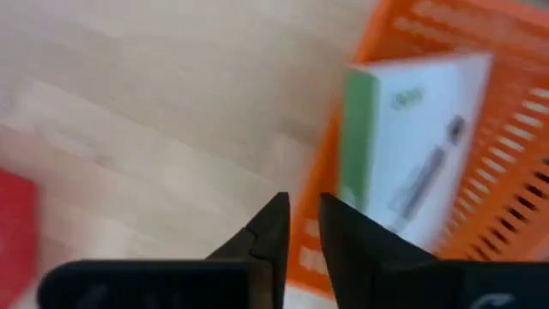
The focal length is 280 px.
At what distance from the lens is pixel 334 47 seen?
159 mm

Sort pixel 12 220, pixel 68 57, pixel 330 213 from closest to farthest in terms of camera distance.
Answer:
pixel 330 213 < pixel 68 57 < pixel 12 220

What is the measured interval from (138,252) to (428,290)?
9.63 inches

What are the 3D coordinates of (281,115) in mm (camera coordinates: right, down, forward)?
(4, -26, 176)

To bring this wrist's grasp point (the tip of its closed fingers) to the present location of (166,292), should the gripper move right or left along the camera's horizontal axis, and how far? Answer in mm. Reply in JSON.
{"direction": "left", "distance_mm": 25}

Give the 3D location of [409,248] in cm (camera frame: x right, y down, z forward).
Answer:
(3.1, 2.1, 6.3)

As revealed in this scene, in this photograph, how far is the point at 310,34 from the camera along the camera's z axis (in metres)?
0.16

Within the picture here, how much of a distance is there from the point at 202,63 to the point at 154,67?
31mm

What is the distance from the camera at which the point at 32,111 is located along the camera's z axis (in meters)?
0.20

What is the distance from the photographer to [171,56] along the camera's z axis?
0.559 feet

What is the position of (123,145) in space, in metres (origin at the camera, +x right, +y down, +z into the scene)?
(-0.108, -0.008, 0.197)

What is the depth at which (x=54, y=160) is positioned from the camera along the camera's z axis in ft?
0.69

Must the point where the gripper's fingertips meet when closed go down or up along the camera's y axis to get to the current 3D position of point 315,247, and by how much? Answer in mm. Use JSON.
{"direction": "down", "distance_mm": 36}

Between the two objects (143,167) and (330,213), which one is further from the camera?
(143,167)

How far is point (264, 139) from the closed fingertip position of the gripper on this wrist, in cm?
8.2

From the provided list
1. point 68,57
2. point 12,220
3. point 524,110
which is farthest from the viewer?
point 12,220

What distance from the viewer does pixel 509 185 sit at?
0.530 ft

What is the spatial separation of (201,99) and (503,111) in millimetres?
179

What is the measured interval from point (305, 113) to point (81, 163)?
0.17 meters

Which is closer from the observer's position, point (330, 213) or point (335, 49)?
point (330, 213)

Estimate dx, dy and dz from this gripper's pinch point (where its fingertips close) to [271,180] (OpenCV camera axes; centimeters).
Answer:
(-1.3, -0.2, 8.5)

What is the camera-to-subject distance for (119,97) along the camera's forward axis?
184 mm

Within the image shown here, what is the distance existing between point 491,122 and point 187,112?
185 millimetres

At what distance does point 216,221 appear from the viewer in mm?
212

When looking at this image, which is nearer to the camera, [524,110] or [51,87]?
[524,110]

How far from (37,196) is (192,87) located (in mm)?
166

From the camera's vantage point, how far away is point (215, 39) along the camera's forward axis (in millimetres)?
164
